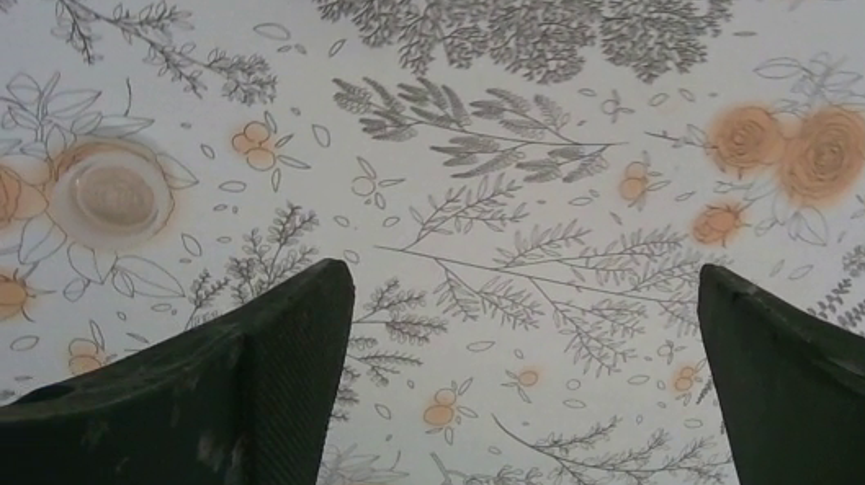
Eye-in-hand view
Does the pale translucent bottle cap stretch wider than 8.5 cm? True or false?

false

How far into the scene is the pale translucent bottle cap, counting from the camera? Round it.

About 22 cm from the camera.

